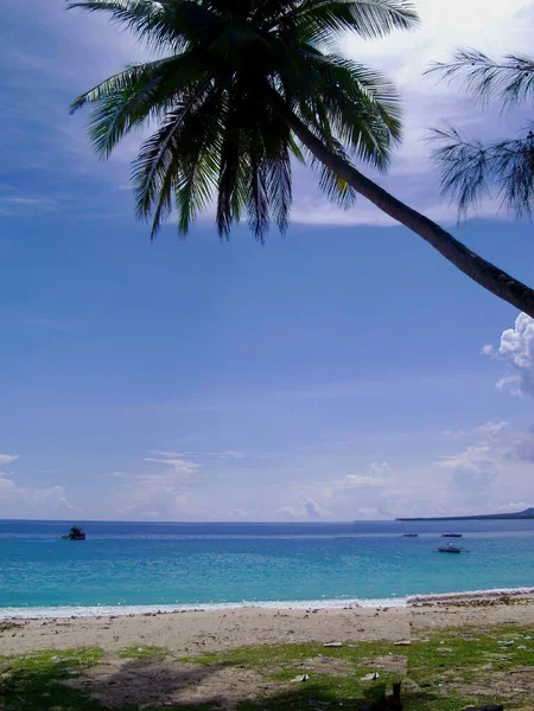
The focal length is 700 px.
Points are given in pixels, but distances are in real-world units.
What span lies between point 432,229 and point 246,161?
17.6ft

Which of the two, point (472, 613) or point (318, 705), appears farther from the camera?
point (472, 613)

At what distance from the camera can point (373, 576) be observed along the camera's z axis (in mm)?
38844

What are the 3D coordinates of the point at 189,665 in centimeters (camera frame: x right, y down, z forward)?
(-110, 440, 995)

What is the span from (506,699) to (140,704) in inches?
153

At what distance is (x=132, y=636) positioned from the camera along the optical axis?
43.9 ft

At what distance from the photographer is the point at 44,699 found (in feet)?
25.8

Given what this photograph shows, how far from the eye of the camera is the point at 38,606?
87.4 feet

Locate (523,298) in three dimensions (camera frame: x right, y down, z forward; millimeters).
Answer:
(2514, -563, 6863)

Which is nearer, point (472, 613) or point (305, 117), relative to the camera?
point (305, 117)

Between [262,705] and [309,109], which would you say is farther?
[309,109]

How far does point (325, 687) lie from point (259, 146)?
828cm

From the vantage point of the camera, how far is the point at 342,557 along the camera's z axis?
2421 inches

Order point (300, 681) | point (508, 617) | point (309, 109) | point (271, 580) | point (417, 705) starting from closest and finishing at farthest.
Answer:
point (417, 705) < point (300, 681) < point (309, 109) < point (508, 617) < point (271, 580)

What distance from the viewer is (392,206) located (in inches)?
350

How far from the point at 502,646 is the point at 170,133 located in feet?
31.6

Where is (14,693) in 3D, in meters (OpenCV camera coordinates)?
(-2.93, 3.93, 8.14)

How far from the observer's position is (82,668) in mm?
9789

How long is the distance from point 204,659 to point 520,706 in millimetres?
4959

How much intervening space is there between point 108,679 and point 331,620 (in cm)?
728

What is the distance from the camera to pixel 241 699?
7758mm

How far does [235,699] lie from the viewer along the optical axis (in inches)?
306

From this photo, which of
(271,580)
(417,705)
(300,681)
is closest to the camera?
(417,705)
